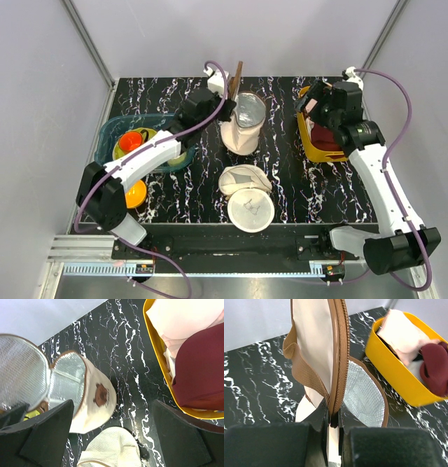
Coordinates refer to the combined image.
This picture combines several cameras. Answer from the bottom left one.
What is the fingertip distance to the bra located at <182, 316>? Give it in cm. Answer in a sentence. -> It measures 24.9 centimetres.
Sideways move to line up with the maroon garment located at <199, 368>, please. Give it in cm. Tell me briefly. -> Should be 15.0 centimetres to the right.
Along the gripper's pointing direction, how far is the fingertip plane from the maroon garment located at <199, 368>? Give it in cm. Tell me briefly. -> Roughly 8.9 centimetres ahead of the tips.
